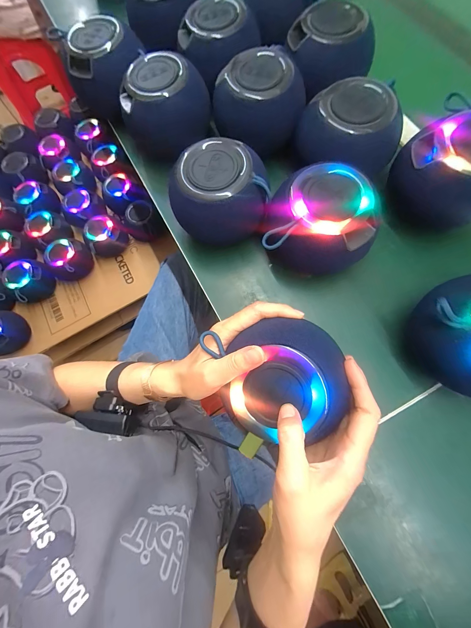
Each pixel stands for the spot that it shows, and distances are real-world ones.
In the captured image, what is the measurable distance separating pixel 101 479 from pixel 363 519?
28.5 cm

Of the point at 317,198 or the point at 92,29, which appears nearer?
the point at 317,198

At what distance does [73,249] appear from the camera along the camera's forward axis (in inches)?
29.92

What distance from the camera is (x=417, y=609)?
26.1 cm

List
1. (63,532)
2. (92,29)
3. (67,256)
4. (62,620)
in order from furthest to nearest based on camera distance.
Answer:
(67,256) > (92,29) > (63,532) > (62,620)

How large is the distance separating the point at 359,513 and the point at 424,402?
0.501ft

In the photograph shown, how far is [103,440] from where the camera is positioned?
0.847 feet

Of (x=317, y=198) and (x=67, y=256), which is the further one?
(x=67, y=256)

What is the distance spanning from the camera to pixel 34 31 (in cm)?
106.4

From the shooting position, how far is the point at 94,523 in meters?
0.203

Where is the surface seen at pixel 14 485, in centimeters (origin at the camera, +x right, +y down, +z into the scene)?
(-16.5, 12.8, 18.9)

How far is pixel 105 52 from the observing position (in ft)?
1.253

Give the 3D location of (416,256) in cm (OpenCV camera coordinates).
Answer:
(26.1, -8.3, 36.4)

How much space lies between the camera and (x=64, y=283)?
2.659ft

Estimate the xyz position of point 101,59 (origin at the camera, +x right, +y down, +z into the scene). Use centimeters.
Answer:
(-20.4, -38.7, 38.3)

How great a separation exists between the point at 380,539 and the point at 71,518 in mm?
313

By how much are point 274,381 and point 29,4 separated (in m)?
1.789

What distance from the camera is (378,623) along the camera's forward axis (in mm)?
738

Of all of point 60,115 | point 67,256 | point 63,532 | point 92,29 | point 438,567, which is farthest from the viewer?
point 60,115

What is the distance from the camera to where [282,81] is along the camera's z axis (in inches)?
12.95

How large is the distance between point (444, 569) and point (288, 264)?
1.256 ft

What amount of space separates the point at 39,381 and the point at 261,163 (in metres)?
0.390

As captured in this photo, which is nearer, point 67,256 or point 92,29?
point 92,29
